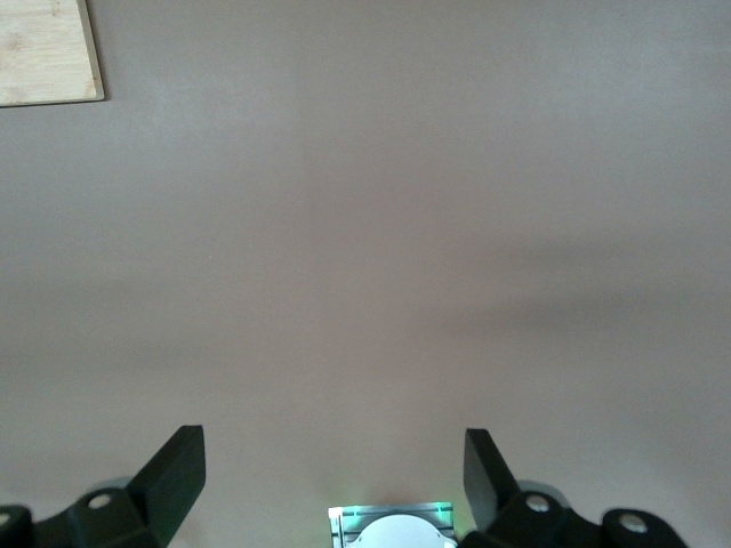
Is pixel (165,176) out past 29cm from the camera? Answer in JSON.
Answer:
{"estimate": true}
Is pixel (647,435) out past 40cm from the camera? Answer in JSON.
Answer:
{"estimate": true}
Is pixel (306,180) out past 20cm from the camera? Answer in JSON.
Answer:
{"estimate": true}
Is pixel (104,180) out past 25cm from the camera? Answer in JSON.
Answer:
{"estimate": true}
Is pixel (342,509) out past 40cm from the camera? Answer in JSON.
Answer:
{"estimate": true}
